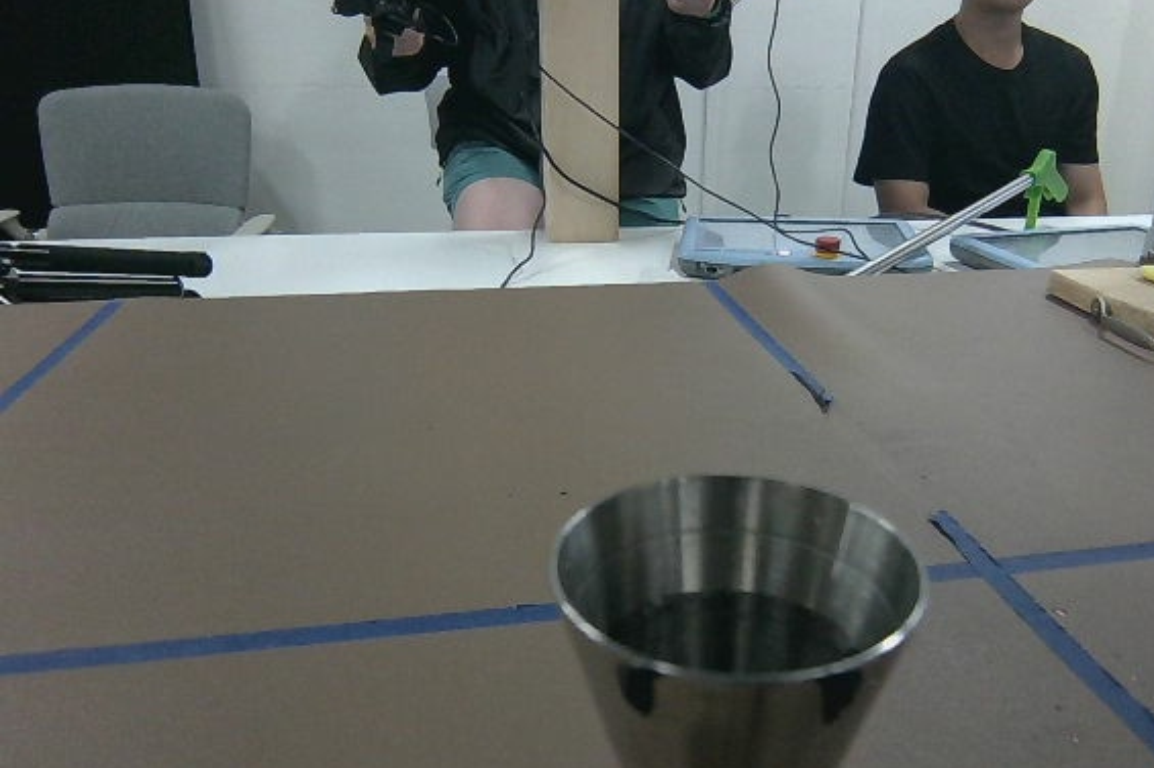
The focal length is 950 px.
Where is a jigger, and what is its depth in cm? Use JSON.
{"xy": [742, 611], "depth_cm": 14.2}
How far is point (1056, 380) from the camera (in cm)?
52.3
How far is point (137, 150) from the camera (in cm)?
203.8
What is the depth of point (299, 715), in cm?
26.6
